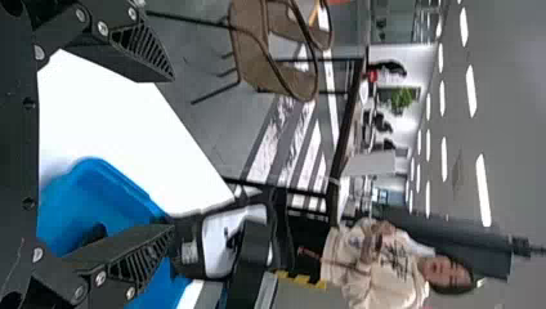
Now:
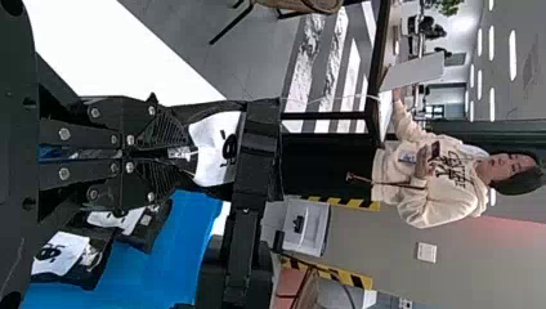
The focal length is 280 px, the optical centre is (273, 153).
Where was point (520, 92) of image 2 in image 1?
[450, 192]
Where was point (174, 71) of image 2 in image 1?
[177, 138]
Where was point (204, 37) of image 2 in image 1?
[188, 96]
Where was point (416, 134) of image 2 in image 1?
[368, 222]
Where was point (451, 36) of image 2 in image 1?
[397, 132]
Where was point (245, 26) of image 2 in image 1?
[226, 93]
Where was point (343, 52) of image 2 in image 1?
[307, 130]
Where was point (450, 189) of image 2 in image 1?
[391, 279]
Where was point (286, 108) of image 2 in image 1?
[249, 175]
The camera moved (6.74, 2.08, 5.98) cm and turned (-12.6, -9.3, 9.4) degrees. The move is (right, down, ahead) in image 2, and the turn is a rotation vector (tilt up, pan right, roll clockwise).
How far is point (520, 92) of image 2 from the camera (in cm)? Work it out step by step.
Same point in image 1: (450, 192)
Lens distortion: small
With the camera's turn undone = (450, 192) rotated by (12.6, 9.3, -9.4) degrees = (522, 94)
Disparity in x = 522 − 520 = 2 px, too small to triangulate
Depth ≈ 530.7 cm
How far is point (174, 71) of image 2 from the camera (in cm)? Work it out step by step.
Same point in image 1: (177, 138)
Lens distortion: small
With the camera's turn undone = (177, 138) rotated by (12.6, 9.3, -9.4) degrees = (217, 89)
Disparity in x = 217 − 174 = 43 px
Pixels from centre = 217 − 273 = -56 px
Depth = (focal length × move right − pixels from centre × move ahead) ÷ disparity = (280 × 6.74 − (-56) × 5.98) ÷ 43 = (1887.2 − (-334.88)) ÷ 43 = 2222.08 ÷ 43 = 51.7 cm
